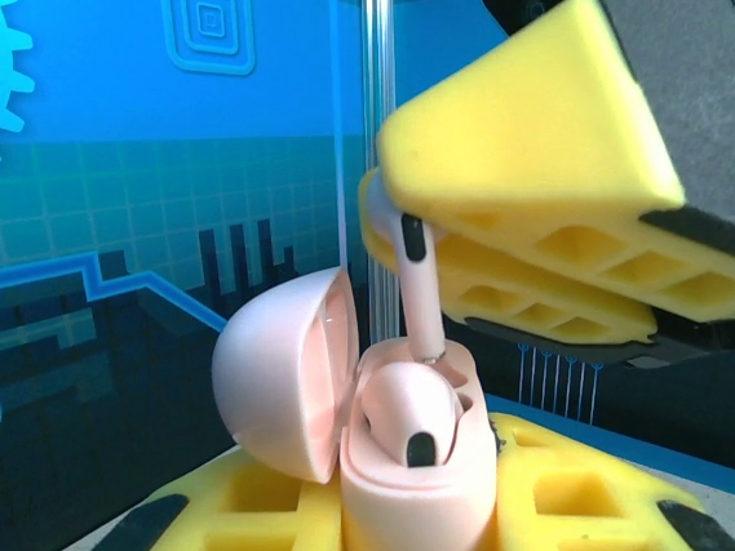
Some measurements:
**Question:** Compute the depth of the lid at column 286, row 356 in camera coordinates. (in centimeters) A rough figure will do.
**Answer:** 6 centimeters

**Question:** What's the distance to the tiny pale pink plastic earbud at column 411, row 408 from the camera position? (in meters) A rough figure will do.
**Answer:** 0.06 meters

